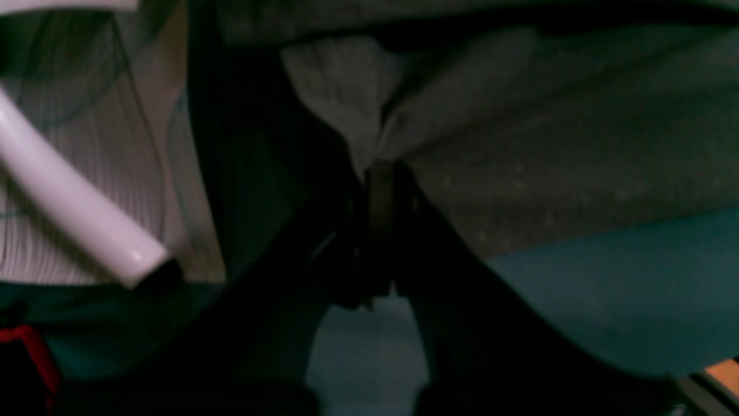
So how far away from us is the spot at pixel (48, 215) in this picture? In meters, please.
0.107
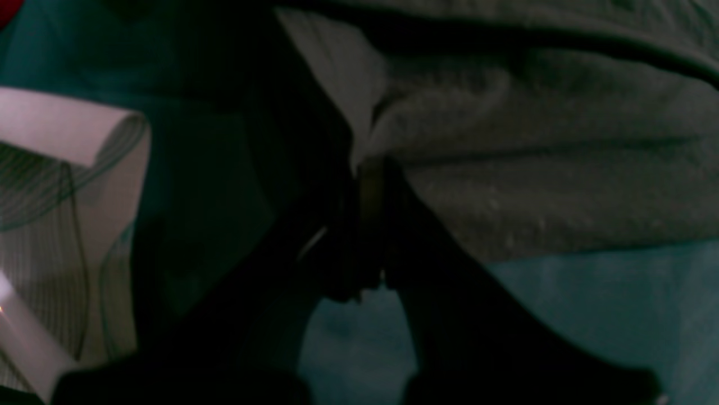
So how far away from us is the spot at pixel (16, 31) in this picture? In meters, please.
0.094
